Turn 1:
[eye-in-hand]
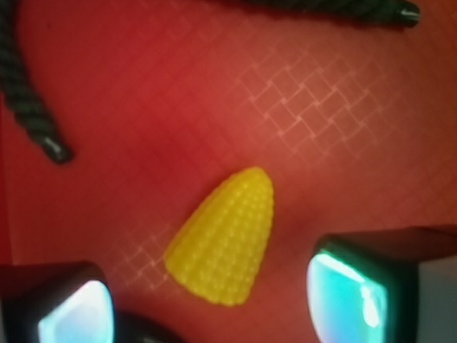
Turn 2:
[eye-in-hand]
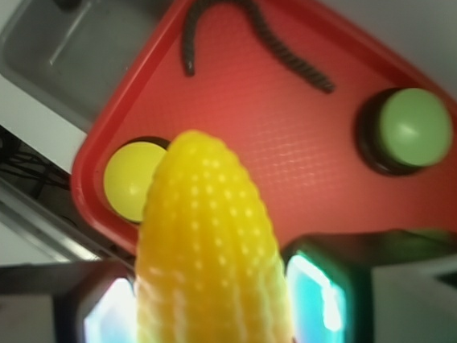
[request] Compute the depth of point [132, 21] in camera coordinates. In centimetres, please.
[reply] The distance from the camera to point [132, 21] is 29.4 centimetres.
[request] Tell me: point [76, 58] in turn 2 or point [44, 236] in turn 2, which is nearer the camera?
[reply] The nearer to the camera, of point [76, 58] in turn 2 and point [44, 236] in turn 2, is point [44, 236] in turn 2.
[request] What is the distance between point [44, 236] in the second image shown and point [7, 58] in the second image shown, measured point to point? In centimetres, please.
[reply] Taking depth into account, point [44, 236] in the second image shown and point [7, 58] in the second image shown are 20.1 centimetres apart.
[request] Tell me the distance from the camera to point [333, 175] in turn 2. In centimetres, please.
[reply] The photo places point [333, 175] in turn 2 at a depth of 26.0 centimetres.
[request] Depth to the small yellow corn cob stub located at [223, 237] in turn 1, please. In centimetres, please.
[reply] From where the picture was taken, the small yellow corn cob stub located at [223, 237] in turn 1 is about 7.8 centimetres away.
